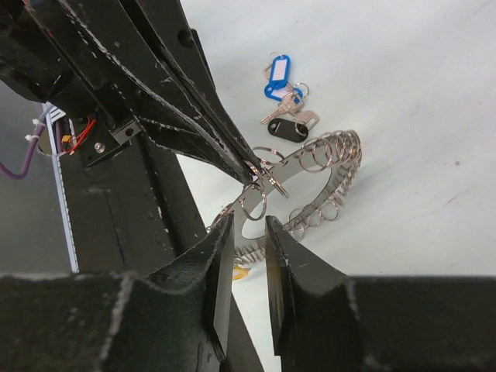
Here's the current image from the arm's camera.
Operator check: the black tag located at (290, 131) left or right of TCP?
right

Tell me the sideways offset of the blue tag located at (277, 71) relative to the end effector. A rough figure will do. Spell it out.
right three centimetres

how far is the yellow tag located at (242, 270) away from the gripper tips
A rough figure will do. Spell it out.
sixteen centimetres

